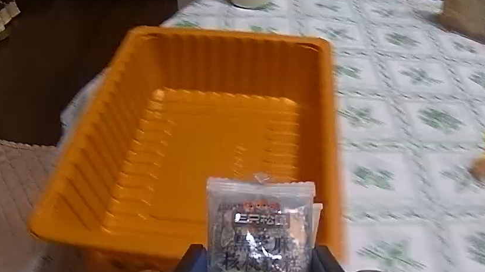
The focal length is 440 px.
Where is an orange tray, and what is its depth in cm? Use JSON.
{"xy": [213, 123], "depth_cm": 44.5}
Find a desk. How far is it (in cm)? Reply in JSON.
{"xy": [437, 82], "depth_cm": 52.1}
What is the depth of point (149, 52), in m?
0.45
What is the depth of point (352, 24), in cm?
61.2
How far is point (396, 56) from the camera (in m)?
0.56
